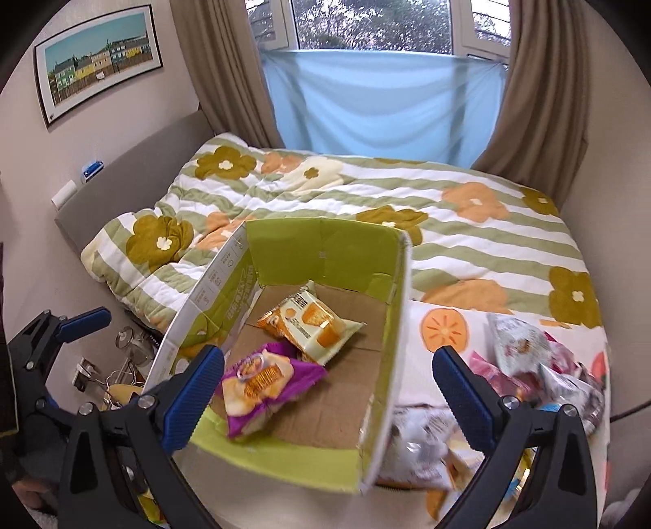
[request] I want the one farther from the camera, the green cardboard box at [326, 240] or the purple snack bag at [265, 383].
[reply] green cardboard box
[request] Which is farther from the spot the photo was taken from, pixel [289, 124] or the striped flower quilt at [468, 212]?
[reply] pixel [289, 124]
[request] Camera distance of the orange-and-cream cake bag at [309, 322]? Report lengths in inches. Round it. Number only.
[reply] 13
[request] Which is the more faraway one, pixel [142, 344] or pixel [429, 360]?
[reply] pixel [142, 344]
[request] Does pixel [171, 142] lie beyond 30 in of the camera? Answer yes or no.
[reply] Yes.
